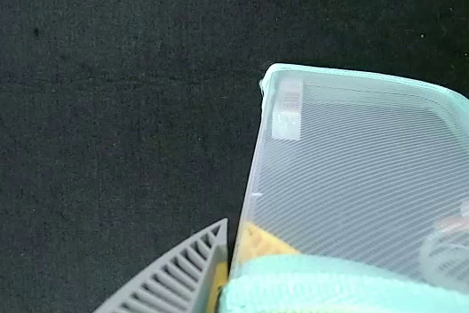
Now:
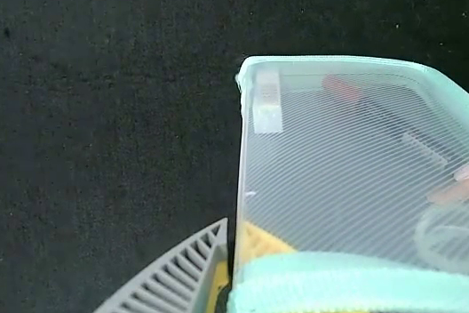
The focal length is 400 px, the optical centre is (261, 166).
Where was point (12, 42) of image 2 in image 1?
[41, 41]
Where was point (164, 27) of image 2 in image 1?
[191, 30]
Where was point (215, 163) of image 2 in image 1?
[236, 166]
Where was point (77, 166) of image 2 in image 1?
[100, 165]
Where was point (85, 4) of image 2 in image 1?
[114, 5]
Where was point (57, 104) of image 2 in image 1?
[83, 103]
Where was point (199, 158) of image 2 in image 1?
[220, 161]
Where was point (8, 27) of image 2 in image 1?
[37, 26]
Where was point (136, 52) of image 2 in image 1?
[162, 54]
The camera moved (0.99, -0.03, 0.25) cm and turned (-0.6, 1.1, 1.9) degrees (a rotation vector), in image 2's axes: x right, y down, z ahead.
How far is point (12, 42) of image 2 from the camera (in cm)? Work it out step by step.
In image 1: (41, 41)
Lens distortion: small
With the camera's turn undone = (41, 41) rotated by (0.6, -1.1, -1.9) degrees = (26, 43)
Disparity in x = 26 - 12 = 14 px
Pixels from centre = 26 - 261 = -235 px
Depth = (focal length * move right - pixels from centre * move ahead) / disparity = (400 * 0.99 - (-235) * 0.25) / 14 = (396 - (-58.75)) / 14 = 454.75 / 14 = 32.5 cm
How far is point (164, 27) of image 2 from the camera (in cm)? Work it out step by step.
In image 1: (191, 30)
Lens distortion: small
With the camera's turn undone = (191, 30) rotated by (0.6, -1.1, -1.9) degrees = (178, 27)
Disparity in x = 178 - 164 = 14 px
Pixels from centre = 178 - 261 = -83 px
Depth = (focal length * move right - pixels from centre * move ahead) / disparity = (400 * 0.99 - (-83) * 0.25) / 14 = (396 - (-20.75)) / 14 = 416.75 / 14 = 29.8 cm
